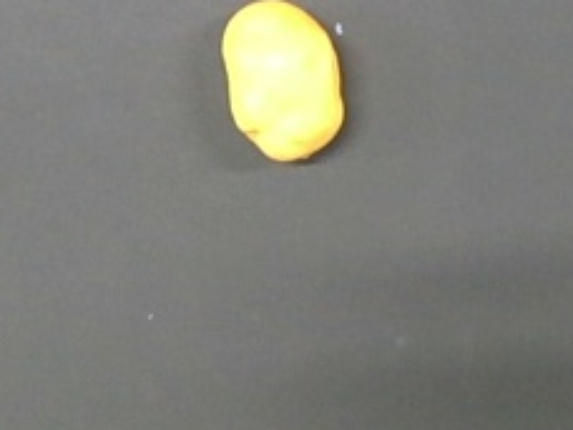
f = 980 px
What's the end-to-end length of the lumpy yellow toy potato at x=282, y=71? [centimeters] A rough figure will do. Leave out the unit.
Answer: 9
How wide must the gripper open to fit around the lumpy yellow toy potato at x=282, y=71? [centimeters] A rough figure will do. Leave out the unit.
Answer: 6
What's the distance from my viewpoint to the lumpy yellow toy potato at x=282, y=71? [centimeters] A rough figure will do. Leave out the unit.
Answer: 55
